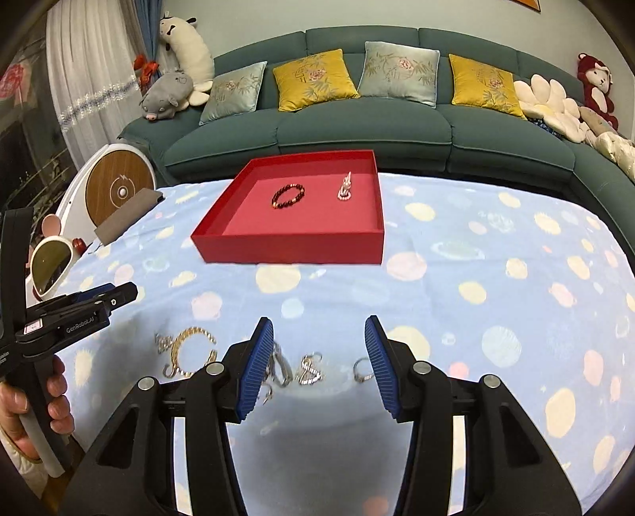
what depth is the surface at (288, 390) at
A: 0.049m
B: 0.188m
C: 0.096m
D: 0.367m
B: 0.188m
Which object has the greater depth, the surface at (224, 271) or the surface at (322, 65)?
A: the surface at (322, 65)
B: the surface at (224, 271)
A: the surface at (322, 65)
Work out how far the surface at (488, 244) is from the camera's viewpoint.
A: 0.271m
B: 0.128m
C: 1.218m
D: 0.574m
A: 0.271m
Is the surface at (234, 79) further back in the scene than the surface at (360, 158)?
A: No
B: Yes
B: Yes
From the camera, how far is the surface at (110, 259)?
A: 1.706m
B: 0.173m
C: 0.372m
D: 0.796m
C: 0.372m
I'd like to know the distance between the surface at (110, 259) and the surface at (288, 390).
A: 0.744m
B: 0.459m
B: 0.459m
